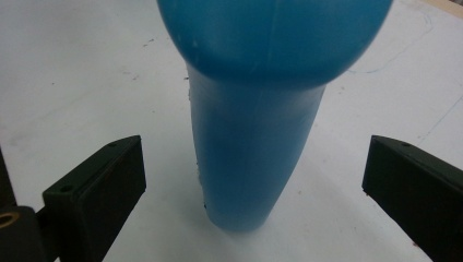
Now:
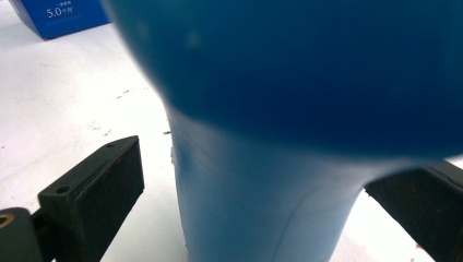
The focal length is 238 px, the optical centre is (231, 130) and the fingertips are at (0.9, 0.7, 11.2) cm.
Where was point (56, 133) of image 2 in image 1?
[93, 75]
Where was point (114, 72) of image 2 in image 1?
[141, 20]
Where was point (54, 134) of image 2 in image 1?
[91, 76]
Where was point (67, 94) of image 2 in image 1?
[100, 40]
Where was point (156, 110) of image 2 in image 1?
[177, 59]
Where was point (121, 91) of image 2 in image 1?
[147, 39]
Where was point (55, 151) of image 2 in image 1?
[94, 89]
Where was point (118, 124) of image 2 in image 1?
[145, 71]
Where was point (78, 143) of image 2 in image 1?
[111, 85]
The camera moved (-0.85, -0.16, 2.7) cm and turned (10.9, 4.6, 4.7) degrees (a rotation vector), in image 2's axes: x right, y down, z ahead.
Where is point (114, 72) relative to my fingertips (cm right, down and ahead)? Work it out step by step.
Match in image 1: (141, 20)
Lens distortion: small
Corrected for the turn = (141, 20) rotated by (-10.9, -4.6, -4.7) degrees = (118, 76)
Disparity in x = 118 - 114 = 4 px, too small to triangulate
Estimated depth ≈ 27.6 cm
Right of the camera ≈ -13.7 cm
Down from the camera ≈ -6.8 cm
Offset = (right, down, depth) - fingertips = (-13.7, -6.8, 27.6) - (0.9, 0.7, 11.2) = (-14.6, -7.5, 16.4) cm
If I closed now, would that point be between the fingertips? no
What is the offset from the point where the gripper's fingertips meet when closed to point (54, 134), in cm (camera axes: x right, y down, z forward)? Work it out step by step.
Match in image 1: (91, 76)
Lens distortion: small, but the parallax is too slight for a reliable depth
Estimated depth ≈ 20.4 cm
Right of the camera = (x - centre x) × depth / focal length = (54 - 231) × 20.4 / 238 = -15.2 cm
Down from the camera = (y - centre y) × depth / focal length = (134 - 130) × 20.4 / 238 = 0.3 cm
Offset = (right, down, depth) - fingertips = (-15.2, 0.3, 20.4) - (0.9, 0.7, 11.2) = (-16.1, -0.4, 9.2) cm
If I closed now, would that point be between the fingertips? no
